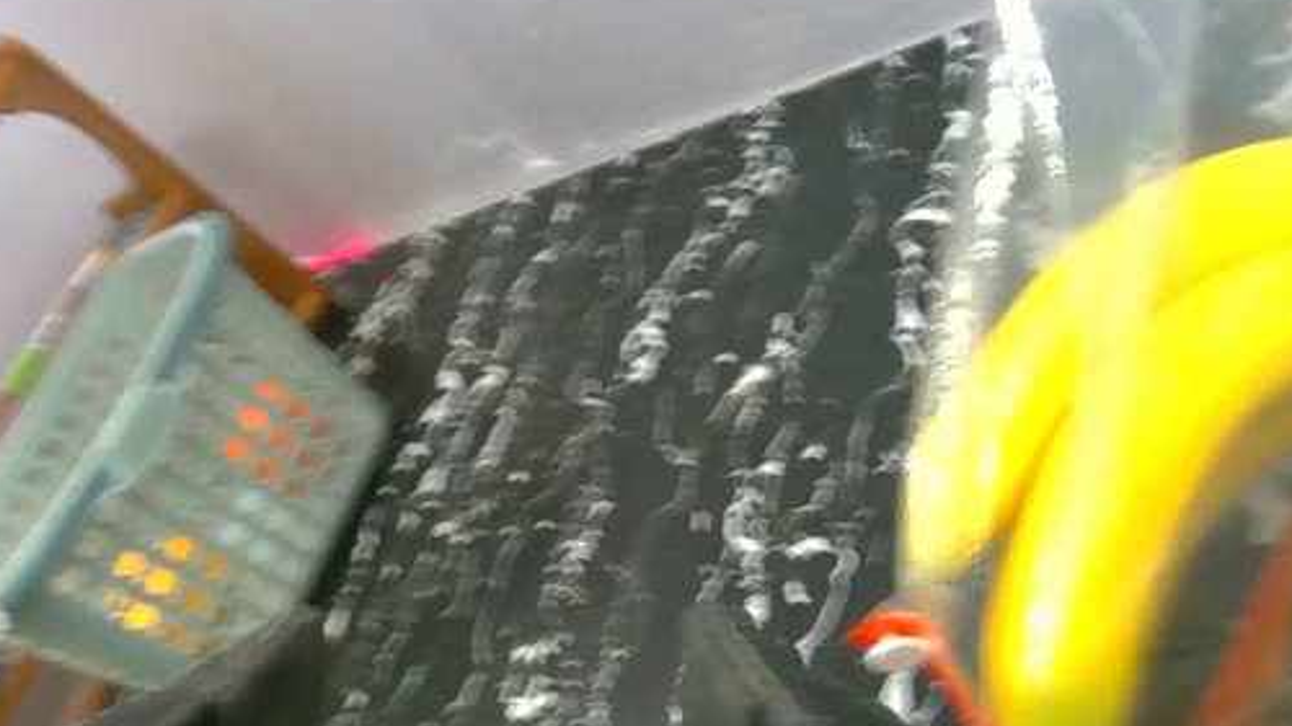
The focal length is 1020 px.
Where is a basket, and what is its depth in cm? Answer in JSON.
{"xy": [171, 487], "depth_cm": 57.0}
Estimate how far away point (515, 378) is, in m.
0.628
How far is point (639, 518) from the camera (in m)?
0.488
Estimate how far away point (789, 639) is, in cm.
39.6
